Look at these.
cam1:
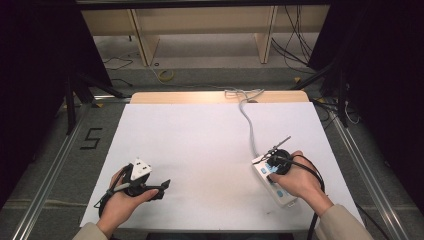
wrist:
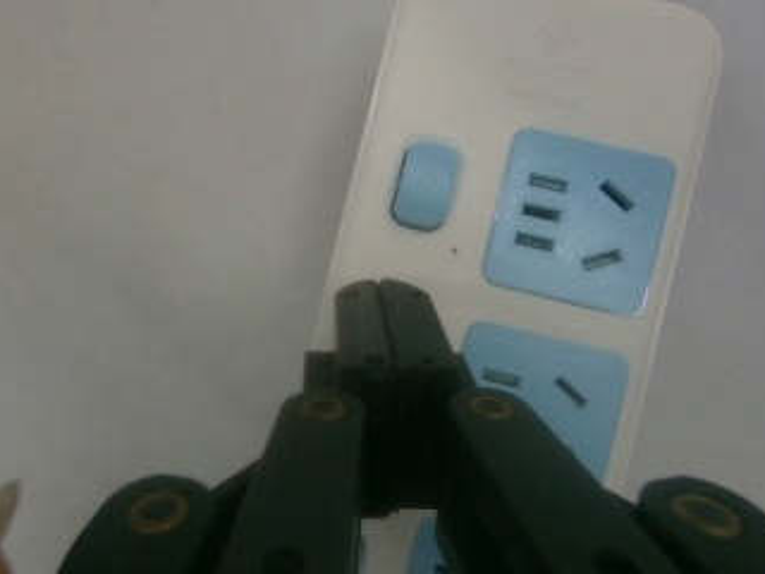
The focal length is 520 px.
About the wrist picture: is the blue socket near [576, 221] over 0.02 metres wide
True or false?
true
